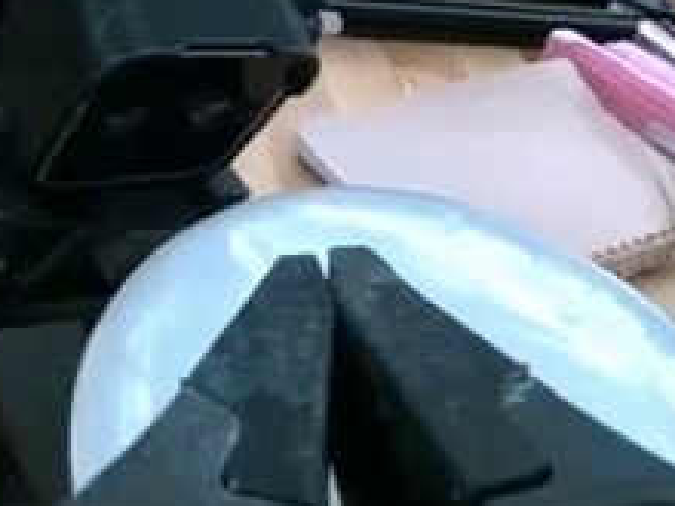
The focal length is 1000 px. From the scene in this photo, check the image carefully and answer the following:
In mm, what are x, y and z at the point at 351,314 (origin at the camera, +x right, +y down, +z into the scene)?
(1, 5, 91)

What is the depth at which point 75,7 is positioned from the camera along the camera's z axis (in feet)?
0.52

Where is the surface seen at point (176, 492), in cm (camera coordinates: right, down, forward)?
(-1.0, 1.4, 6.1)

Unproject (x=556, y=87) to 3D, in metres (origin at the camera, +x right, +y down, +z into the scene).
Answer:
(0.106, -0.082, 0.502)

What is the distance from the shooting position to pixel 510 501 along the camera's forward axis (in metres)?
0.06

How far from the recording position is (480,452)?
67 mm

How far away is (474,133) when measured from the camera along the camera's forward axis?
0.46 m

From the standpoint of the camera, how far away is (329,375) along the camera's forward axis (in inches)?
3.29

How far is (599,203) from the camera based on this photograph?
1.432 ft

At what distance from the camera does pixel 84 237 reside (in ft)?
0.60

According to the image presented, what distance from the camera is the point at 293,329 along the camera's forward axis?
0.09 meters

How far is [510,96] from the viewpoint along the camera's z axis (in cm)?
48.5
